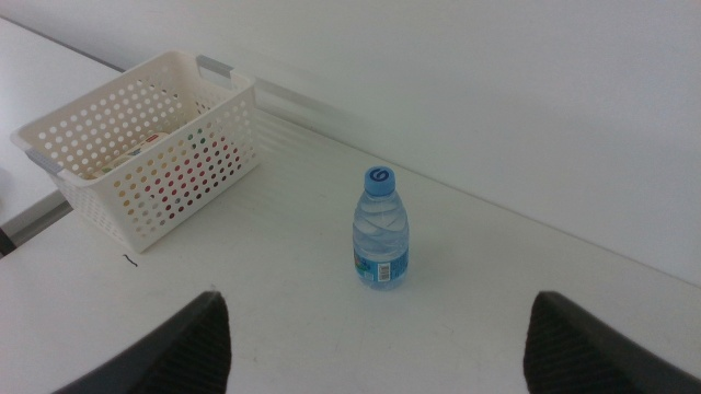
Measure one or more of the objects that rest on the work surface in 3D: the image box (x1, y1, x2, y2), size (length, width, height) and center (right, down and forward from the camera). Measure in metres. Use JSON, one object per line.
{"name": "blue plastic water bottle", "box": [353, 166, 409, 290], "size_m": [0.059, 0.039, 0.165], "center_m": [0.034, 0.046, 0.545]}

